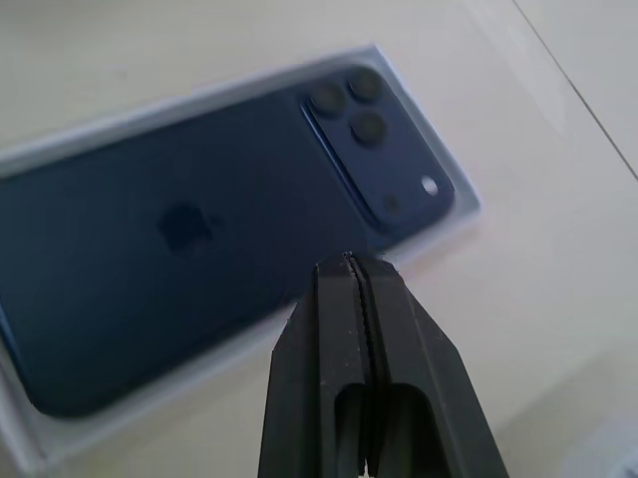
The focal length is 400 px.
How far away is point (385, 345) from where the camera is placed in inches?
2.42

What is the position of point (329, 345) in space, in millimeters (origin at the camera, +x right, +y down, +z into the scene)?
(2, 17, 62)

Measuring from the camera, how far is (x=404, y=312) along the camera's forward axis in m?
0.07

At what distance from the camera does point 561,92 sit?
233 millimetres

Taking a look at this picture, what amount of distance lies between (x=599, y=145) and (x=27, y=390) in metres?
0.29

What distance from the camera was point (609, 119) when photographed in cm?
23.7

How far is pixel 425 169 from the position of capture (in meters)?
0.17

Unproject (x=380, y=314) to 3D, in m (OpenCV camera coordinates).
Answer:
(0.011, 0.013, 0.067)

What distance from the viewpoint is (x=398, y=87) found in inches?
7.32

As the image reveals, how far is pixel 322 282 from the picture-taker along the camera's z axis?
0.249 feet

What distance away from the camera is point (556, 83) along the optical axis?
23.4 centimetres

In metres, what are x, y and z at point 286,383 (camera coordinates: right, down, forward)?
(-0.004, 0.023, 0.061)

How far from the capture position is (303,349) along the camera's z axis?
6.4cm
